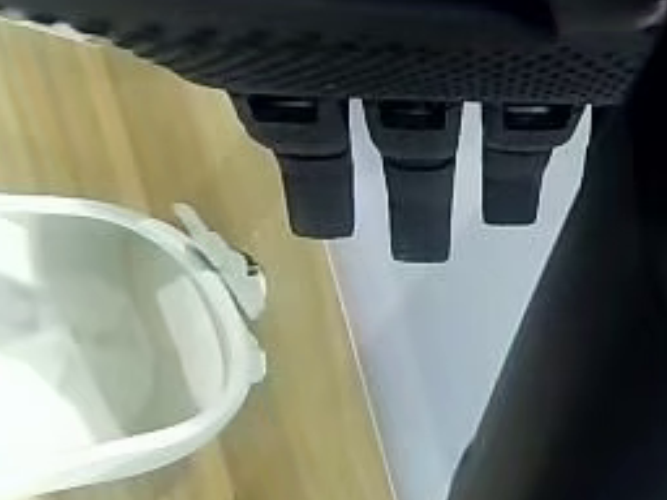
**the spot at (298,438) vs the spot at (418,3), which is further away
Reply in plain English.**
The farther one is the spot at (298,438).

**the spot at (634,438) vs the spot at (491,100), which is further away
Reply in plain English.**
The farther one is the spot at (491,100).

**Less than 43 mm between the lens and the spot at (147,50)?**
No.

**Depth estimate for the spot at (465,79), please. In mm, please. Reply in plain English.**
I'd say 81 mm.

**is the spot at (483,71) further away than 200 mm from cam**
No.

